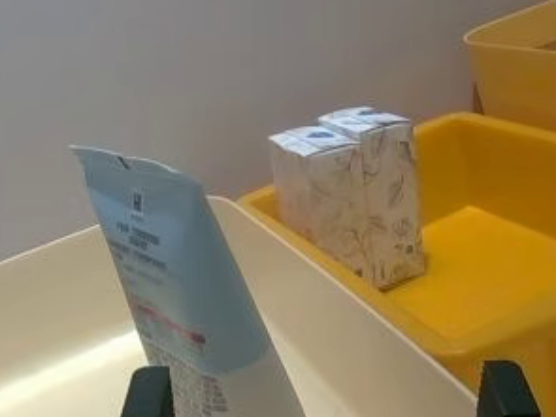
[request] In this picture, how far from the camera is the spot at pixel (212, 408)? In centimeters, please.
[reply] approximately 22.4 centimeters
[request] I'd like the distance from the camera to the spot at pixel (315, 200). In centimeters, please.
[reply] approximately 41.2 centimeters
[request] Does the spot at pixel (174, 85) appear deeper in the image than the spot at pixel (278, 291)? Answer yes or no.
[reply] yes
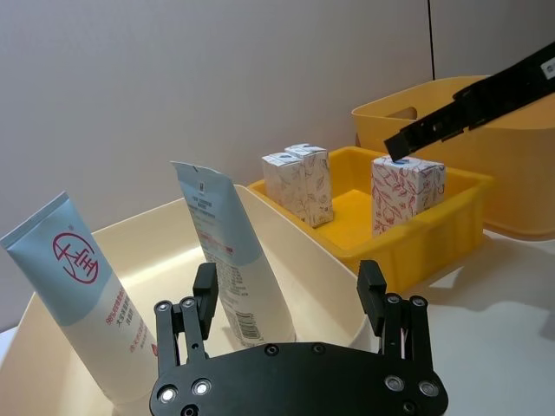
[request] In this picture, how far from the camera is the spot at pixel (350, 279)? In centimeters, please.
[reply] approximately 23.6 centimeters
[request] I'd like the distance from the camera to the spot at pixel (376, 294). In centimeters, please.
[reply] approximately 16.1 centimeters
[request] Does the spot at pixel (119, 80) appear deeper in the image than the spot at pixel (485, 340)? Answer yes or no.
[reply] yes
